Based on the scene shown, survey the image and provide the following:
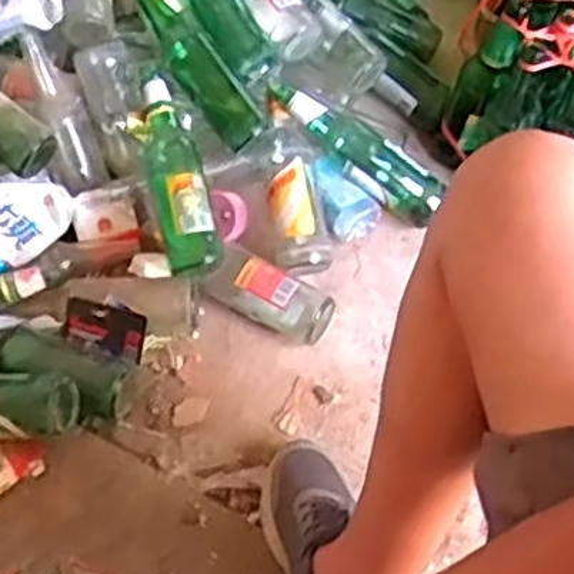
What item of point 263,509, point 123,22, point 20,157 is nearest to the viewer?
point 263,509

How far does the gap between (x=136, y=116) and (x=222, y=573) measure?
0.532 m

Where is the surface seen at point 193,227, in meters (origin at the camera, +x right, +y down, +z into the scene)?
(-0.110, -0.070, 1.050)

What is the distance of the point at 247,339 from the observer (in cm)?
110.5

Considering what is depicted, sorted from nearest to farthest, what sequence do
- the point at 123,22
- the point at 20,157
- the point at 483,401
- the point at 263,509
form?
the point at 483,401
the point at 263,509
the point at 20,157
the point at 123,22

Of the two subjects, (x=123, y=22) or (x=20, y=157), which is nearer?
(x=20, y=157)

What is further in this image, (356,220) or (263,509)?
(356,220)

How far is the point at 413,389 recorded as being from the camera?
69.1 cm

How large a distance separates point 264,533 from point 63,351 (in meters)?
0.312

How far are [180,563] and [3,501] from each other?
198 mm

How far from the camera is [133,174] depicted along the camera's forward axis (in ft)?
3.889

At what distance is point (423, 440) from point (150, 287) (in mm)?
508

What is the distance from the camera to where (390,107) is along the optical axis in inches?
50.08

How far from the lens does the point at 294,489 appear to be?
958mm

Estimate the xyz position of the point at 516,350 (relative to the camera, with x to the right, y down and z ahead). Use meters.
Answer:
(0.159, 0.043, 0.638)

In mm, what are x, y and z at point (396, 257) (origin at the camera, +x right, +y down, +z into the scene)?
(143, -39, 1186)

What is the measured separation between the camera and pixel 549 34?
1029mm

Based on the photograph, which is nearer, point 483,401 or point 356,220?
point 483,401

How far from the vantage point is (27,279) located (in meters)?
1.053

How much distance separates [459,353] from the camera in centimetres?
66.6

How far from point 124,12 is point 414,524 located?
78.2 centimetres

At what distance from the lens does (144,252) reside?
1135 millimetres

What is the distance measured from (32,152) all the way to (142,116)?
5.50 inches
